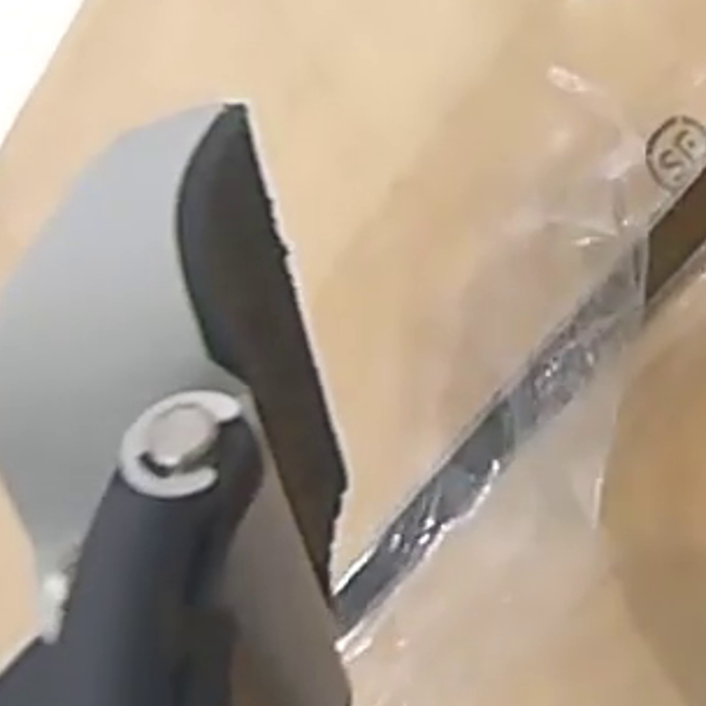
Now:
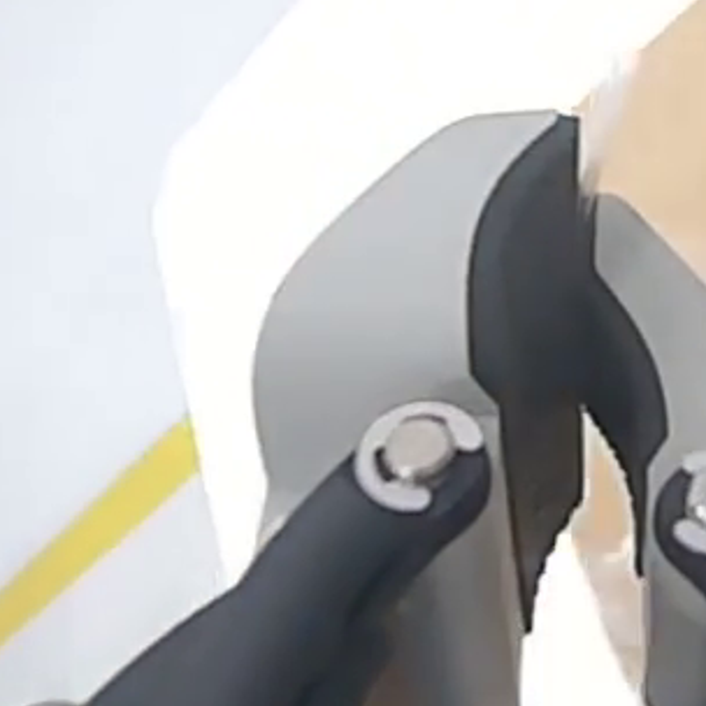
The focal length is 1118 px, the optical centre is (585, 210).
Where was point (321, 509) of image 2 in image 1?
on the gripper
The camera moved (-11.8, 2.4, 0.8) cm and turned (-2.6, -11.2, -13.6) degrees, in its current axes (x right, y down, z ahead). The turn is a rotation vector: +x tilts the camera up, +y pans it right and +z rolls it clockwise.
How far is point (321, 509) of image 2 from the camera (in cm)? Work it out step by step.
In image 1: it moves with the camera, so can't triangulate
Depth by eye ≈ 8.9 cm
